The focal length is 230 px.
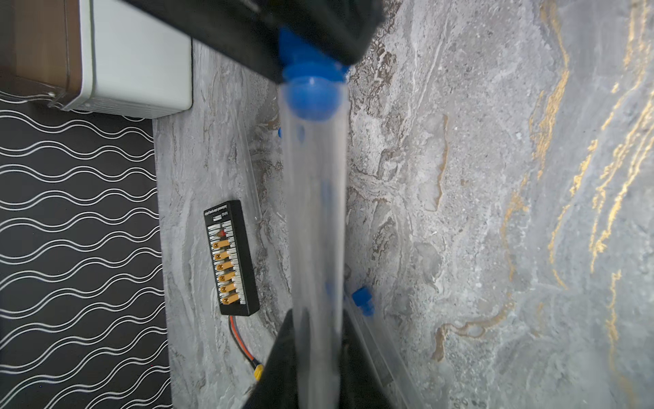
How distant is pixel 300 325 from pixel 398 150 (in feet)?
0.505

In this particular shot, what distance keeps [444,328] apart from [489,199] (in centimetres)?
9.8

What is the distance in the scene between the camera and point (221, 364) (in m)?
0.366

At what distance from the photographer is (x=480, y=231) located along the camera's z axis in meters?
0.161

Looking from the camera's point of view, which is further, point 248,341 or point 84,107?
point 84,107

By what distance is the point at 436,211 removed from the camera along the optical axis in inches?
6.96

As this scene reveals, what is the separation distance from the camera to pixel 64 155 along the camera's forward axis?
420 mm

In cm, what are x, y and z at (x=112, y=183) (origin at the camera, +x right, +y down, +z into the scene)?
(-43.2, -1.8, 46.9)

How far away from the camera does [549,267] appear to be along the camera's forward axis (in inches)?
5.60

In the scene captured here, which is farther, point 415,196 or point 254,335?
point 254,335

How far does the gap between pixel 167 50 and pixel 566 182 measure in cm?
47.0

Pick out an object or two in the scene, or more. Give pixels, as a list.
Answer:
- clear test tube [315,212]

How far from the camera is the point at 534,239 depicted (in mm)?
145

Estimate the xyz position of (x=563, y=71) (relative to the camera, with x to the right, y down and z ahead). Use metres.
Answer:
(0.142, -0.067, 0.135)

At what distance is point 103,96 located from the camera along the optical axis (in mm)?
295

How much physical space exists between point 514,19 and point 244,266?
33.5cm

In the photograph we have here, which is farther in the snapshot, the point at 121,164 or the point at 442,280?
the point at 121,164

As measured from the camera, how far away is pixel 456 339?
17.3 cm
